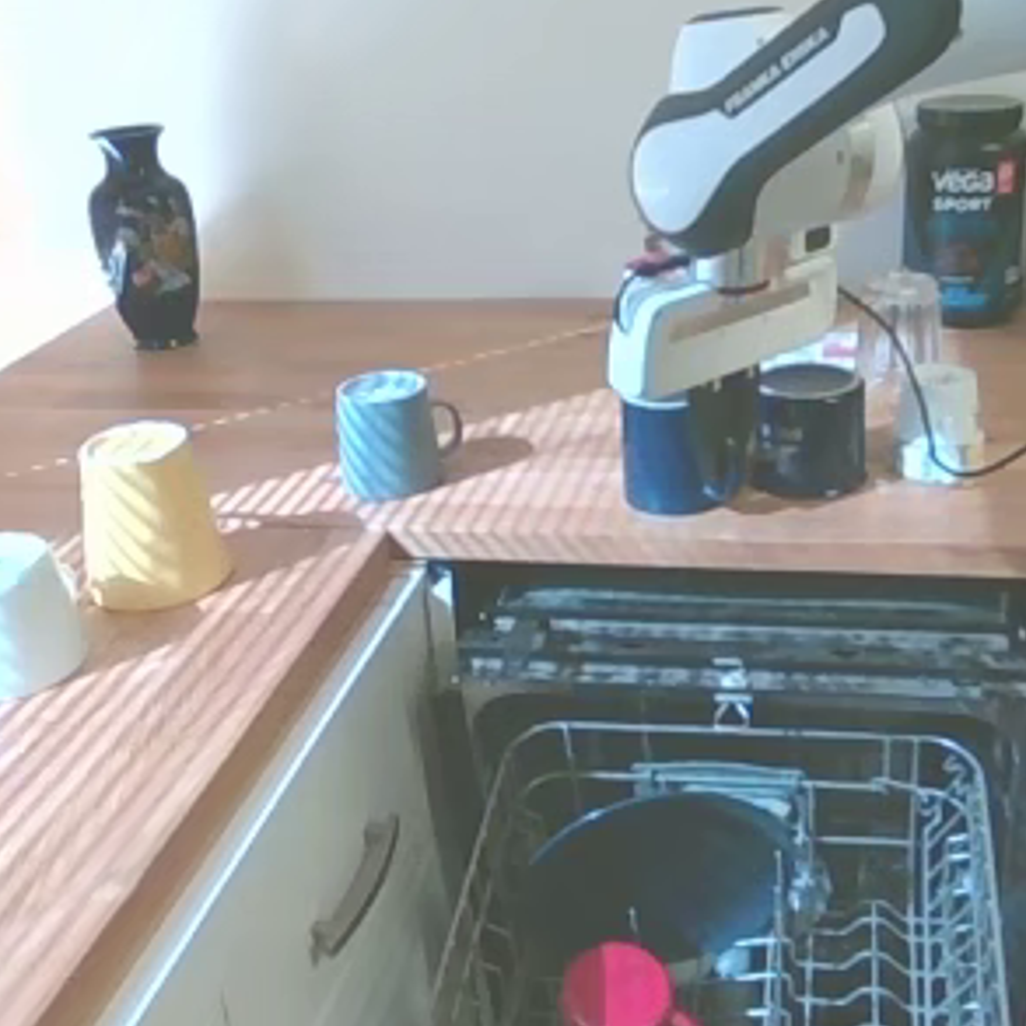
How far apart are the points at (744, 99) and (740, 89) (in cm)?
0.6
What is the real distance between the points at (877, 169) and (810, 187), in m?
0.054
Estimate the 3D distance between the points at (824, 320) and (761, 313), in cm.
7.1
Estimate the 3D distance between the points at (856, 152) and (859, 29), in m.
0.145
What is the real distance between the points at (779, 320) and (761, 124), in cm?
28.0
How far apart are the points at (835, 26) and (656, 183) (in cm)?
15.2
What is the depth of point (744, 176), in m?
0.785
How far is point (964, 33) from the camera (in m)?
0.677
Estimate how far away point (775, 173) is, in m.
0.782
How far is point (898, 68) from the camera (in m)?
0.694
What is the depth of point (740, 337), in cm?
100.8
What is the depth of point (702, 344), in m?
0.987
